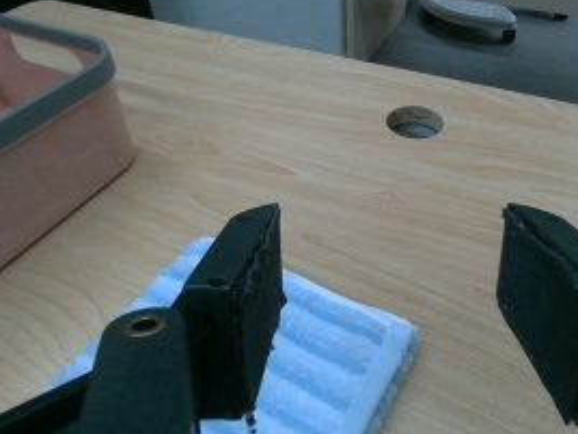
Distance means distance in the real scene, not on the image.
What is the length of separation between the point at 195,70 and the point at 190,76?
13 mm

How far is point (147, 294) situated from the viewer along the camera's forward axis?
0.267 m

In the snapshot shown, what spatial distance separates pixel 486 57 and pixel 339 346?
5.472 feet

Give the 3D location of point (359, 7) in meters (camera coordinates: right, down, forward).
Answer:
(0.223, -0.663, 1.453)

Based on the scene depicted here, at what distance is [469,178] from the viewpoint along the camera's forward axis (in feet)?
1.104

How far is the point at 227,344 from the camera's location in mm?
73

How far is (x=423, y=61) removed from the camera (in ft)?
5.327

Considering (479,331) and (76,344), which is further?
(76,344)

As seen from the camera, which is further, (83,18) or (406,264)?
(83,18)

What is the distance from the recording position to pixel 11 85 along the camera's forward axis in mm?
438

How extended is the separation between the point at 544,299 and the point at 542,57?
1836 mm

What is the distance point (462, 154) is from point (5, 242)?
0.320 m

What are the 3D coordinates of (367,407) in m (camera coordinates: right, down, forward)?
(0.036, 0.086, 0.210)

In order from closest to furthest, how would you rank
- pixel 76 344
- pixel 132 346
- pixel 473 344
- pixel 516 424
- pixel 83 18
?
pixel 132 346
pixel 516 424
pixel 473 344
pixel 76 344
pixel 83 18

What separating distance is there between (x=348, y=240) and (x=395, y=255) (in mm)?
33

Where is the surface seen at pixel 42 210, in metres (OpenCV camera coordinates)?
(-0.158, -0.004, 0.327)

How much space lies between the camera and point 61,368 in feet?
0.872

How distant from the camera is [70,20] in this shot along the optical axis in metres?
0.607

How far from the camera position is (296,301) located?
0.257m

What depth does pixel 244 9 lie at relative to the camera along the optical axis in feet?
5.218

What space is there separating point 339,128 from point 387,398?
9.44 inches

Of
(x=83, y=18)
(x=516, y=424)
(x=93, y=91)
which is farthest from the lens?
(x=83, y=18)

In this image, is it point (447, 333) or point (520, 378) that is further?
point (447, 333)
